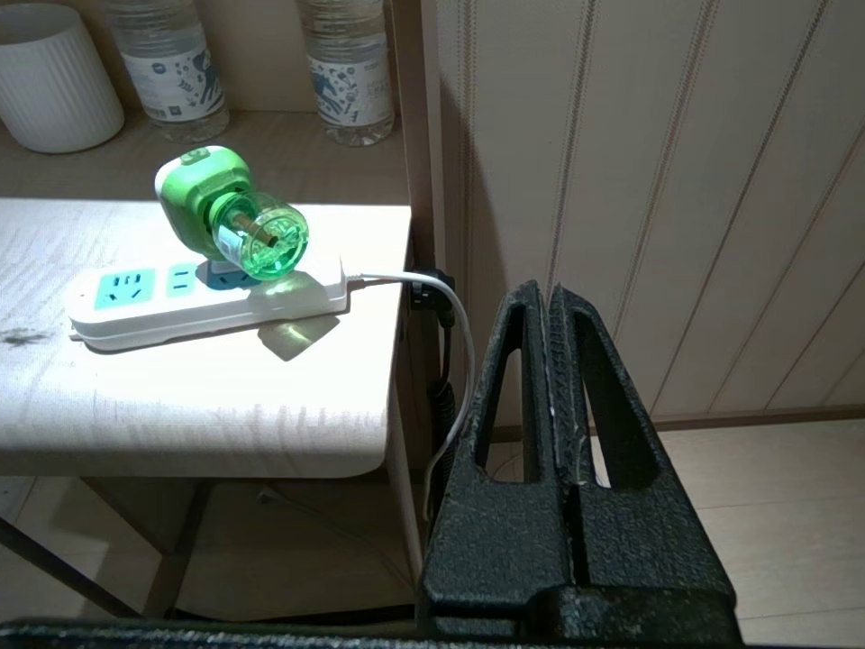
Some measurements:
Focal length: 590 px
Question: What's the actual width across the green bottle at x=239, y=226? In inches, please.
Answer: approx. 2.0 in

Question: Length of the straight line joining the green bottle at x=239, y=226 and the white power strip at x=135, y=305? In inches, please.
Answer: approx. 3.9 in

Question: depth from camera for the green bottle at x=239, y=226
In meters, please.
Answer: approx. 0.332 m

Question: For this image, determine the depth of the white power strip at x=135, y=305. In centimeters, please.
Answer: approx. 36.6 cm

